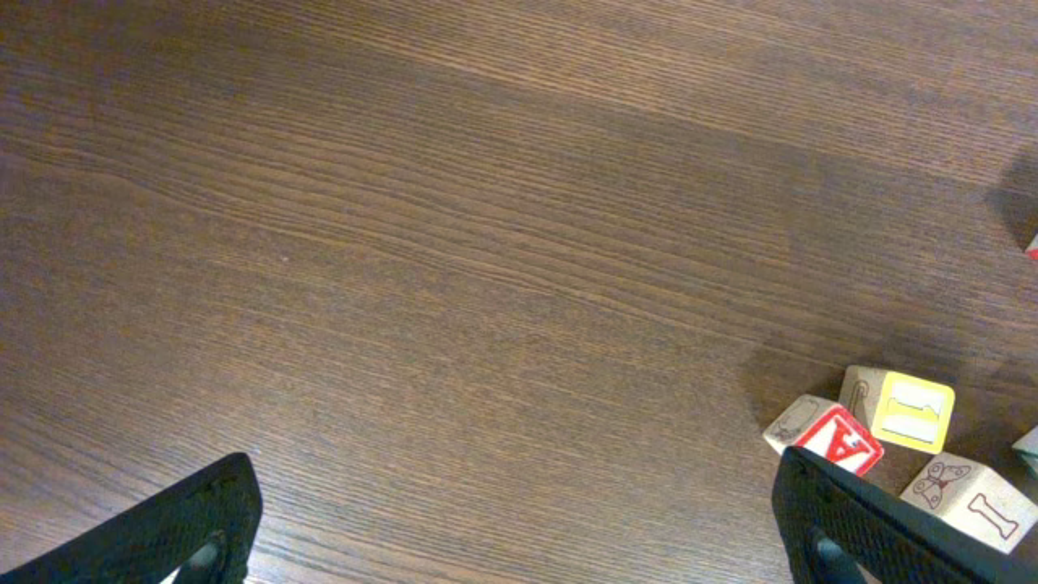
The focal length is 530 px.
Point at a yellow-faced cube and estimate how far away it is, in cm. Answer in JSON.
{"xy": [899, 404], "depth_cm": 22.7}
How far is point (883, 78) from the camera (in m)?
0.269
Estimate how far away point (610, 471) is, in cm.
26.2
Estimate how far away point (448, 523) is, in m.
0.264
